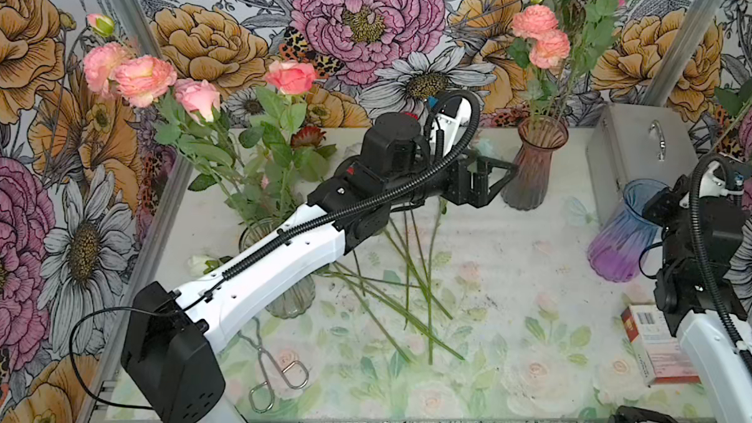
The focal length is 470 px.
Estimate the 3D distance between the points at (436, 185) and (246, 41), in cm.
66.8
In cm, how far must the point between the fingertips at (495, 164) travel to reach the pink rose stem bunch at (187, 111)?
45.0
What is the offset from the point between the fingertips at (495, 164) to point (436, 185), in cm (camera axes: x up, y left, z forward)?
-3.0, 9.5, -7.2
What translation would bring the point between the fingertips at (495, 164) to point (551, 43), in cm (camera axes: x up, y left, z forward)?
21.0, -12.0, 11.3
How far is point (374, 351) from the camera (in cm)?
87.6
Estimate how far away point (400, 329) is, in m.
0.90
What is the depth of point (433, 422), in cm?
82.2
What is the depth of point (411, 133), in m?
0.56
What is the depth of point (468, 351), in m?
0.88
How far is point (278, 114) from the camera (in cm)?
75.7
